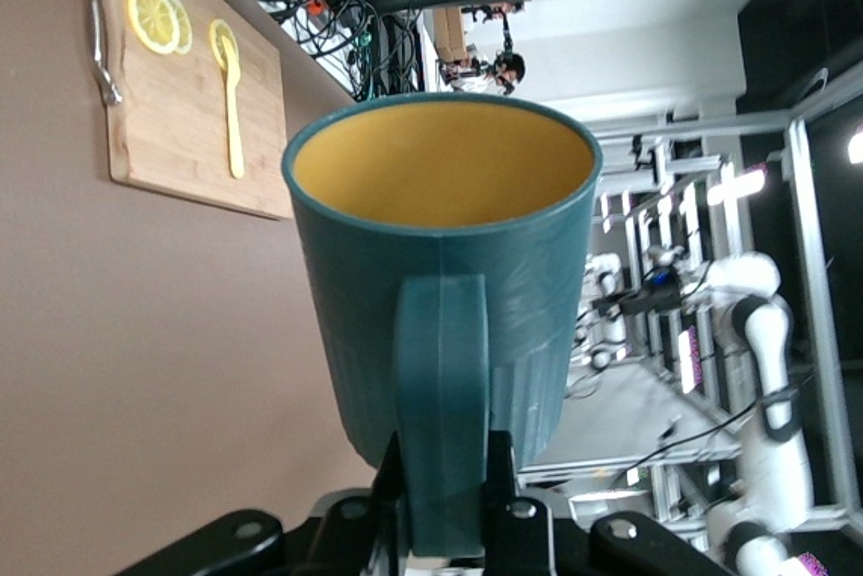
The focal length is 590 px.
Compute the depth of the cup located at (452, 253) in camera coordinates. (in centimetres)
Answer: 11.8 centimetres
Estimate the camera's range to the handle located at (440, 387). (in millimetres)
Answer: 107 millimetres
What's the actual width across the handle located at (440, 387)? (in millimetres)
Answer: 17 millimetres
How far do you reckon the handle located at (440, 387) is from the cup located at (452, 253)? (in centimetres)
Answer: 2.7 centimetres
